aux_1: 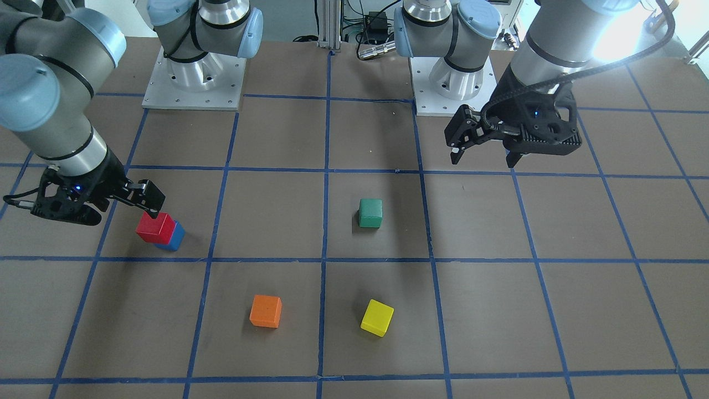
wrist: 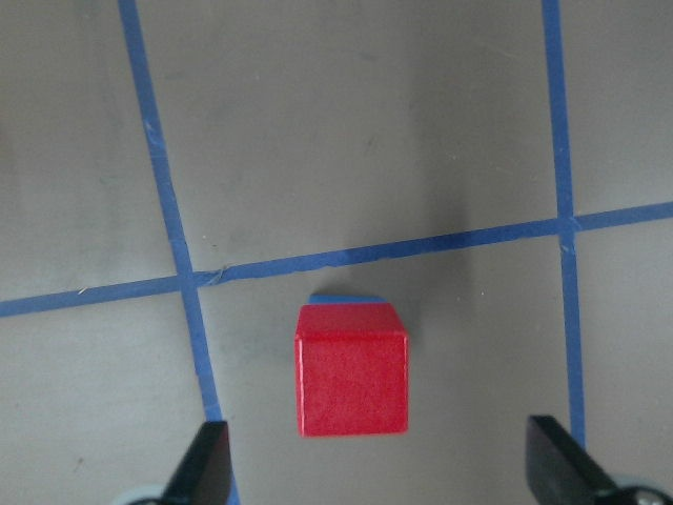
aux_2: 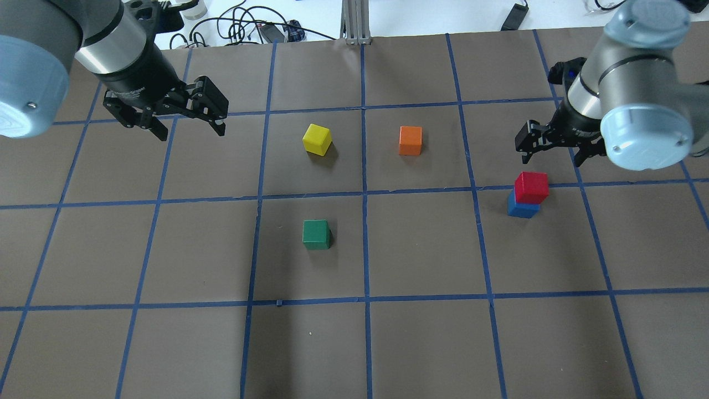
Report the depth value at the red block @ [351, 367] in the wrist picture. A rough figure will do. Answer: It's roughly 209 mm from the lens.
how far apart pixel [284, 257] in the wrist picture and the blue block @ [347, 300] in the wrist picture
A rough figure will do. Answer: approx 47 mm
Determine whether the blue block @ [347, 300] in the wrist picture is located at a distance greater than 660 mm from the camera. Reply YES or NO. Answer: NO.
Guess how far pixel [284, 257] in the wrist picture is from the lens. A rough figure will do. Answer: I'd say 299 mm.
